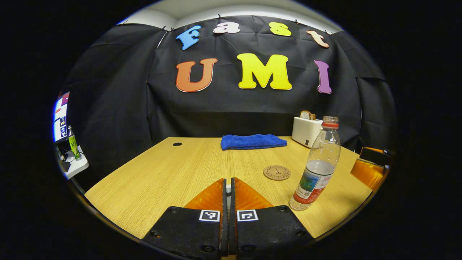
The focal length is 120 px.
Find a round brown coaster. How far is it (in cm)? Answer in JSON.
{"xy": [277, 172], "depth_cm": 32.5}
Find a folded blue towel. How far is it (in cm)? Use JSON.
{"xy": [253, 141], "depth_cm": 55.9}
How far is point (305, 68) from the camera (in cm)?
56.4
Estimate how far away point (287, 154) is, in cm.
45.9
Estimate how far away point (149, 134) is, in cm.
76.6
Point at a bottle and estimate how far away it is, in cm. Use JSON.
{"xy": [317, 166], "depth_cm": 12.8}
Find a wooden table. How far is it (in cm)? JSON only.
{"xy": [158, 177], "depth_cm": 28.6}
